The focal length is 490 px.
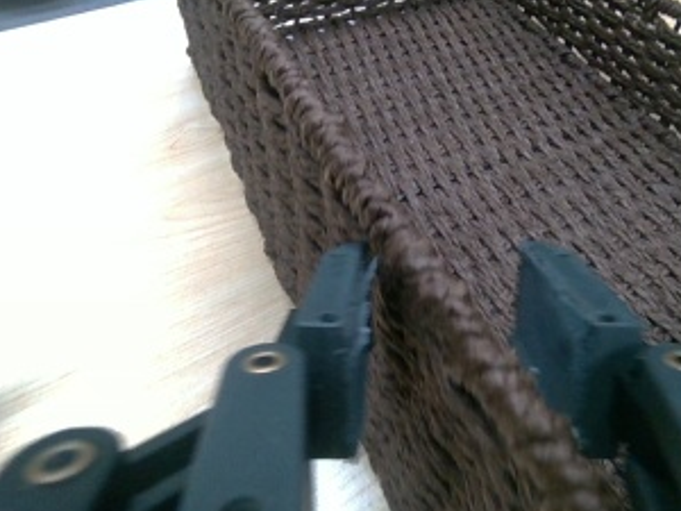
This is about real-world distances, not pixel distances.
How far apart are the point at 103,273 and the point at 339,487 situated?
0.483 ft

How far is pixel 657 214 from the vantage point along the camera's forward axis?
0.243 metres

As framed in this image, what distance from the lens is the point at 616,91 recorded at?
0.298 meters

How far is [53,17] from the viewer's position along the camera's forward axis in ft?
5.174

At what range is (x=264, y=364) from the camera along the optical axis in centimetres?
7.2

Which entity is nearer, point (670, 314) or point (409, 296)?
point (409, 296)

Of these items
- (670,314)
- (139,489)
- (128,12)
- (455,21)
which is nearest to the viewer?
(139,489)

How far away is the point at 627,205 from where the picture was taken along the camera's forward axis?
0.248 meters

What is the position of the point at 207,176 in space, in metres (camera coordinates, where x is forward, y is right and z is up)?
(0.283, -0.073, 0.044)

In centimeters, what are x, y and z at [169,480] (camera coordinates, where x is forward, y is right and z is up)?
(6.9, -2.3, -3.0)

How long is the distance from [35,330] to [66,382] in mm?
32

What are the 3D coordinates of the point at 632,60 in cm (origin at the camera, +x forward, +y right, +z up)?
(28.6, 18.1, 12.1)

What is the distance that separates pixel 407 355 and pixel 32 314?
20.0 centimetres

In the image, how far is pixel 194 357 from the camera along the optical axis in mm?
214

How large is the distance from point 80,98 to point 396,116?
0.657 ft

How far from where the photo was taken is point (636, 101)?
0.290m

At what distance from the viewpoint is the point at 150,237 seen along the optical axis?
0.256 m

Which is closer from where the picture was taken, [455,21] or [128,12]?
[455,21]

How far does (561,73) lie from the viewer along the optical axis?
315 millimetres

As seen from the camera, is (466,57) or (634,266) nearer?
(634,266)

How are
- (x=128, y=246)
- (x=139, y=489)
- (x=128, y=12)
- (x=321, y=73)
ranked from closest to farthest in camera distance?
(x=139, y=489), (x=128, y=246), (x=321, y=73), (x=128, y=12)

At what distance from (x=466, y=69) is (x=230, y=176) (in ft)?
0.569

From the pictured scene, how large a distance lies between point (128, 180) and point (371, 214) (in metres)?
0.226
